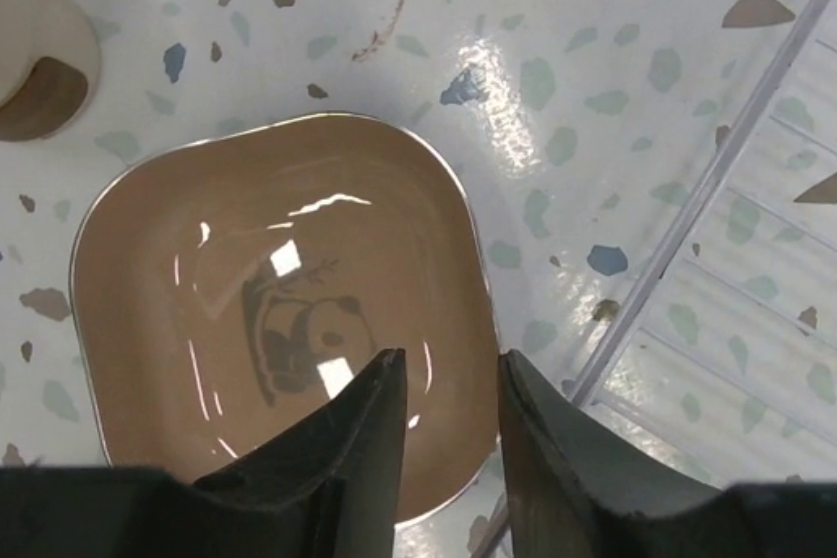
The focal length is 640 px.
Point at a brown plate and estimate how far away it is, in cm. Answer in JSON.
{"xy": [250, 263], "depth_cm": 25.2}
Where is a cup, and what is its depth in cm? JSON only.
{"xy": [12, 52], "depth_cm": 21.2}
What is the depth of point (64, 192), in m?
0.264
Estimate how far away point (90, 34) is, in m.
0.256
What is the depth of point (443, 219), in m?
0.232
